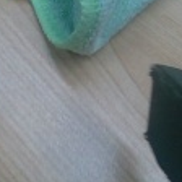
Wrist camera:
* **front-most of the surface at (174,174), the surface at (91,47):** surface at (174,174)
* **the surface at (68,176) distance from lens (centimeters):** 13.3
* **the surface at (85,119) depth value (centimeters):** 14.2
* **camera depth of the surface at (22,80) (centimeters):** 14.7
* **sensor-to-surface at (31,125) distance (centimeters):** 13.9
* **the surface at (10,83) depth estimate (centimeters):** 14.6
